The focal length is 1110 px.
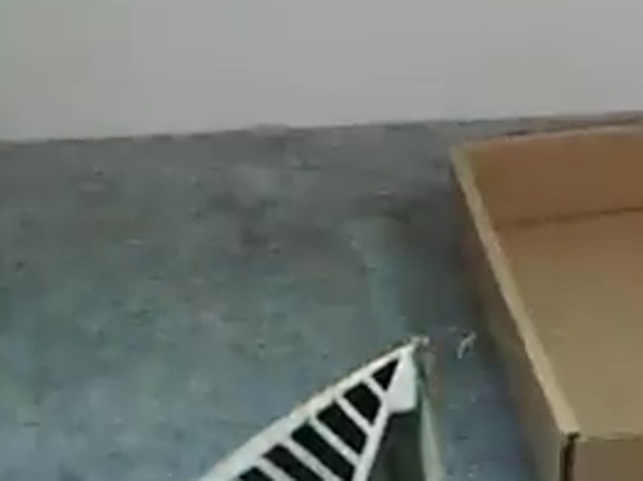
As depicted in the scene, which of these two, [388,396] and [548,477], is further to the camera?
[548,477]

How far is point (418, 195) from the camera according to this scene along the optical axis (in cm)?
44.2

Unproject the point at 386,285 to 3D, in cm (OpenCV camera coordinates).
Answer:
(2.3, 1.6, 40.2)

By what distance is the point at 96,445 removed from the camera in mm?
356

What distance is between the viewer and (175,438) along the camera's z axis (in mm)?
355

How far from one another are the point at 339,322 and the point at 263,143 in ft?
0.390

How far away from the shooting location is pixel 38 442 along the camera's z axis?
360mm

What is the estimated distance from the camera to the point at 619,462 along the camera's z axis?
0.302m

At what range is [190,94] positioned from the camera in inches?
20.18

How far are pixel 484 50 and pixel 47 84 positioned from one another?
0.637 ft

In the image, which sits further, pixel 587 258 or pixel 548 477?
pixel 587 258

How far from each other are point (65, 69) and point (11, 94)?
0.027 meters

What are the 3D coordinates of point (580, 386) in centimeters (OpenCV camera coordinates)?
(8.4, 4.8, 35.4)

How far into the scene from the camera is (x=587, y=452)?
299 millimetres

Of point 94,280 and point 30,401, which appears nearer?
point 30,401

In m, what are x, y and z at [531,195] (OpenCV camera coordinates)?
(0.080, -0.017, 0.418)

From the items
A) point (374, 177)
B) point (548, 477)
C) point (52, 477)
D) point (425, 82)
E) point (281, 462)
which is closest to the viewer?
point (281, 462)

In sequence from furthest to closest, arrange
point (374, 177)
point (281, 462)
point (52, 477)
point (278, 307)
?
point (374, 177)
point (278, 307)
point (52, 477)
point (281, 462)

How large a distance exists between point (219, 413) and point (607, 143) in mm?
172

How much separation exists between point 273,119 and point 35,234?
127 millimetres

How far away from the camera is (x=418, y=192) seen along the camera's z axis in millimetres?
444

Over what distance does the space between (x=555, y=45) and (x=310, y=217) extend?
5.84 inches

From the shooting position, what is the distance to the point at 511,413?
0.349 m
